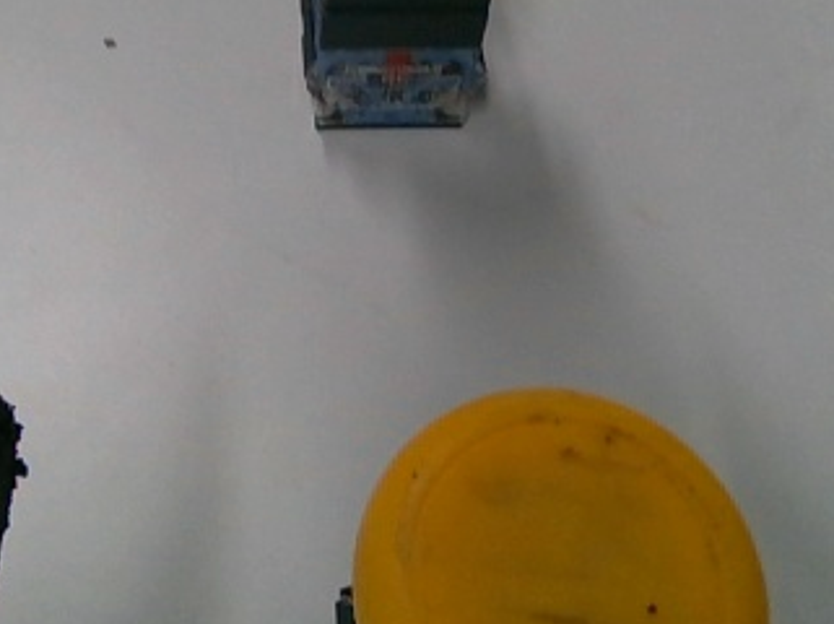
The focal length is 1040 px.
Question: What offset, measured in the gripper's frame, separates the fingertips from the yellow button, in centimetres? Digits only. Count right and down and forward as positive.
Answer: +1.1, +0.5, -1.5

